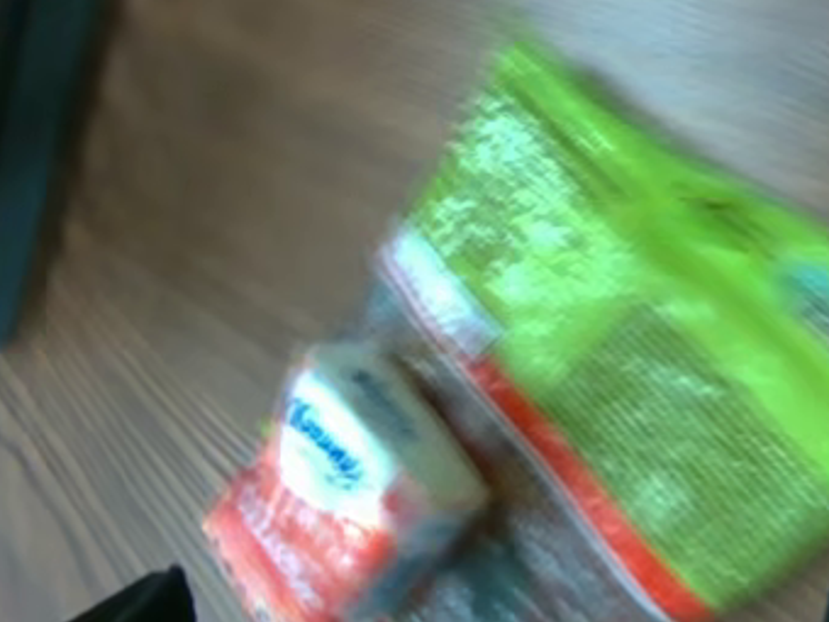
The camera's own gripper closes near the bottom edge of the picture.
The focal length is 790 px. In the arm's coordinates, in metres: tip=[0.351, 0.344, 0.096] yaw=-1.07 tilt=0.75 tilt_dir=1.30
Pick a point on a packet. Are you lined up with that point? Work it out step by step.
Packet: pixel (337, 520)
Spot straight below the gripper: (741, 508)
Error right in the picture: about -0.083 m
Error up in the picture: about -0.006 m
Picture right, in the arm's axes = (cos(yaw), sin(yaw)) = (cos(-1.07), sin(-1.07)) = (0.480, -0.877)
Picture up, in the arm's axes = (-sin(yaw), cos(yaw)) = (0.877, 0.480)
Move = error right * picture right + error up * picture up = -0.083 * (0.480, -0.877) + (-0.006) * (0.877, 0.480) = (-0.045, 0.070) m
Goal = tip + move = (0.351, 0.344) + (-0.045, 0.070) = (0.306, 0.414) m
Distance to move = sqrt((-0.045)^2 + 0.070^2) = 0.083 m
Lined up (within 0.02 m)? 0.083 >= 0.02, so no
